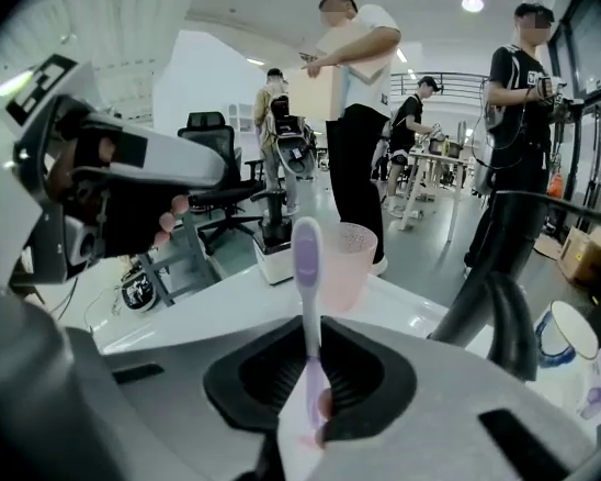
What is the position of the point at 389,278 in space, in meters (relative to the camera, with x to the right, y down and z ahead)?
(0.546, 0.237, 0.917)

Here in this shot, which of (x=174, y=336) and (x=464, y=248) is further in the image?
(x=464, y=248)

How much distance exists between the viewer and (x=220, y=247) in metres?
1.341

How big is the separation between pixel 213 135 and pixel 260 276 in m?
1.614

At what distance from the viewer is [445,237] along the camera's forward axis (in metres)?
1.284

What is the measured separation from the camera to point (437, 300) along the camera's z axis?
0.718 metres

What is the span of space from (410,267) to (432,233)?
745mm

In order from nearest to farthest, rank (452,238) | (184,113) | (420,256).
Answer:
(420,256), (452,238), (184,113)

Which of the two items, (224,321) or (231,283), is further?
(231,283)

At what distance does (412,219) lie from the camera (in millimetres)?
1694

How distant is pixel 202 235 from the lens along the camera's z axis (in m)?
1.394

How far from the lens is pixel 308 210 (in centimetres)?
209.9

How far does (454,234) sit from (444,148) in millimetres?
907

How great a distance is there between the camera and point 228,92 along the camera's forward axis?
2617mm

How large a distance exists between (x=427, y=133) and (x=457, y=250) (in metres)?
1.211

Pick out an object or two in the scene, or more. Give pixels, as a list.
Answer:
- toothbrush (306, 267)

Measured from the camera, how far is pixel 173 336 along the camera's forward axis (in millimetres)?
174

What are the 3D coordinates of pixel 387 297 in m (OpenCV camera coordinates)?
(0.124, 0.082, 0.212)
